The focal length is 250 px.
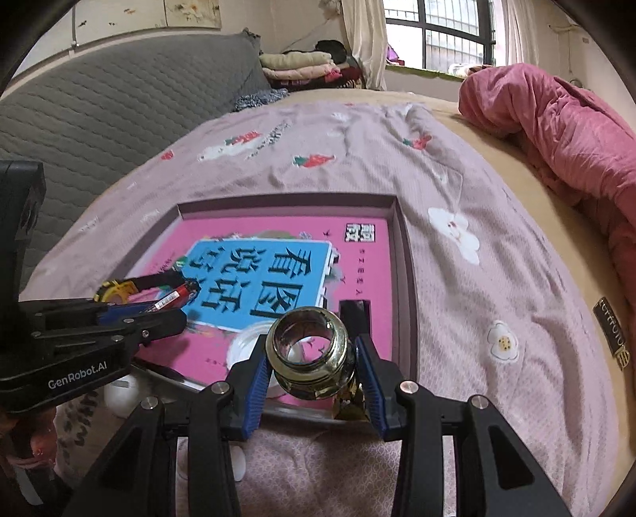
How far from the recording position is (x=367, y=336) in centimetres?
11.4

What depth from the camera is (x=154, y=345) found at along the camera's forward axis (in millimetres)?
175

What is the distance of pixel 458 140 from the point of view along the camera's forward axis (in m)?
0.45

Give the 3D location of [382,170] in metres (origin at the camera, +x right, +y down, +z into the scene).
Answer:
(0.106, -0.173, 0.354)

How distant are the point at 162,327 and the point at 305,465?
125 mm

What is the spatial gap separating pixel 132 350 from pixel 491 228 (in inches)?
14.01

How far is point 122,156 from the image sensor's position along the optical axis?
1.762 feet

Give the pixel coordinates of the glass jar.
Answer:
(310, 354)

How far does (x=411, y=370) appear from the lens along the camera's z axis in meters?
0.12

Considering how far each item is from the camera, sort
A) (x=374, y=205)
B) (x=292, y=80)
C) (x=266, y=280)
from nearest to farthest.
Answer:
(x=266, y=280)
(x=374, y=205)
(x=292, y=80)

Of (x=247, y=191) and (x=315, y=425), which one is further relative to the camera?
(x=247, y=191)

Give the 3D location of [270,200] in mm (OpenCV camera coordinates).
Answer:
(-55, -95, 282)

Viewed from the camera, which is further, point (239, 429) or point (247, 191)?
point (247, 191)

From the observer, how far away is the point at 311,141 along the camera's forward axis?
1.506 feet

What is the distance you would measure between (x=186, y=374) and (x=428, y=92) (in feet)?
9.75

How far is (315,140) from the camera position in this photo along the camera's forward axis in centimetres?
46.0

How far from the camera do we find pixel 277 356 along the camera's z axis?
10.0 centimetres

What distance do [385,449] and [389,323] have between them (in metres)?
0.09
